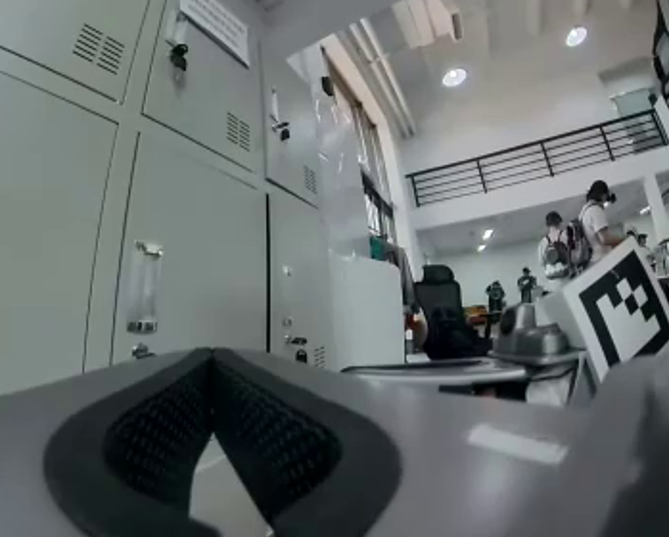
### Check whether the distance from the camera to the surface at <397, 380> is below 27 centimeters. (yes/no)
yes

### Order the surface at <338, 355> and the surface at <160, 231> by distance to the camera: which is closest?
Pretty sure it's the surface at <160, 231>.

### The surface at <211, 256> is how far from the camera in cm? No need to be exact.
40 centimeters.

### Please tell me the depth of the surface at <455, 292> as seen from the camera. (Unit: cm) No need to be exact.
Depth: 271 centimeters.

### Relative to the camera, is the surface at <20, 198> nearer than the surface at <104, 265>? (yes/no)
yes

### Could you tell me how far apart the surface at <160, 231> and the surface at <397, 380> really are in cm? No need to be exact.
Around 31 centimeters, point to point.

